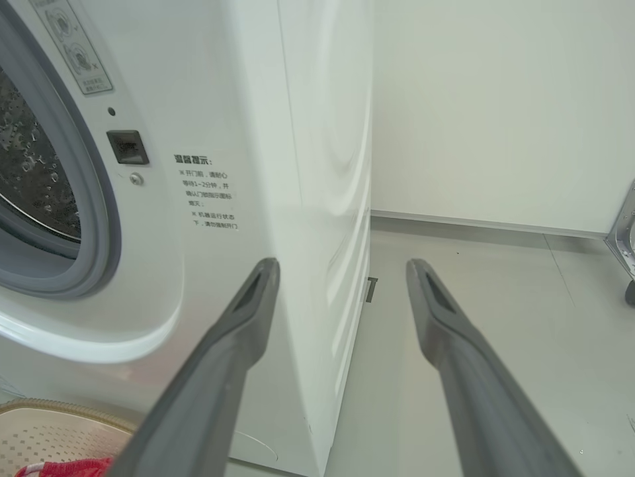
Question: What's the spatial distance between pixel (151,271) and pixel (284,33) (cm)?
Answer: 20.9 cm

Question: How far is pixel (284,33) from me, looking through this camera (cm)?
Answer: 18.1 cm

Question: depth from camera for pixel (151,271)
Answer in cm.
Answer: 27.5 cm

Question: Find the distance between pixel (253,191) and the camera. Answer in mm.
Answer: 180 mm

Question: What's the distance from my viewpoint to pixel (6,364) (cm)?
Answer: 45.2 cm

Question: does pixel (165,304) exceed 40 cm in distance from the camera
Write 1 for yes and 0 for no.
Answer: 0

